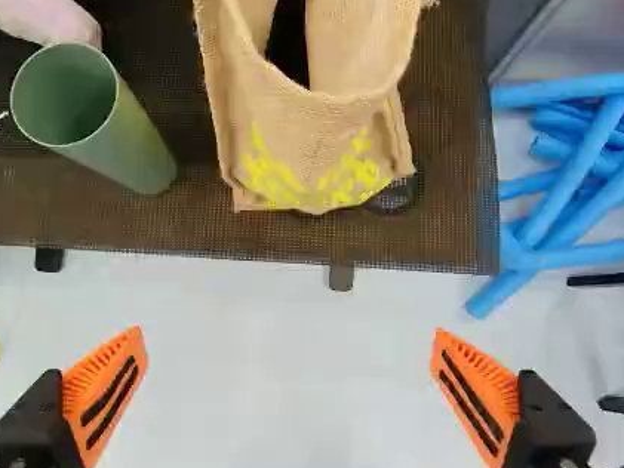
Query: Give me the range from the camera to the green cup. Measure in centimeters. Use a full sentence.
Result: Looking through the camera, the green cup is about 27.7 cm away.
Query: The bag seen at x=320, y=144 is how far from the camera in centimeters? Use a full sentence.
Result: The bag seen at x=320, y=144 appears at a camera distance of 16.0 cm.
